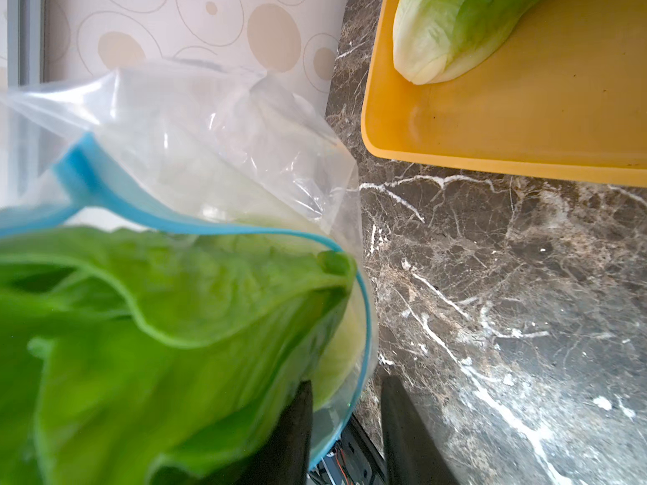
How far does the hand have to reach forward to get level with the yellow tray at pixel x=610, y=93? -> Around 15.8 cm
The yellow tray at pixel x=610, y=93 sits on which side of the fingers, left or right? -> Right
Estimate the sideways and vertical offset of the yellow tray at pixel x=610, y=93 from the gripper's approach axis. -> Right 18.7 cm / up 8.2 cm
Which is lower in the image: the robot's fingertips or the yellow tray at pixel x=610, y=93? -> The robot's fingertips
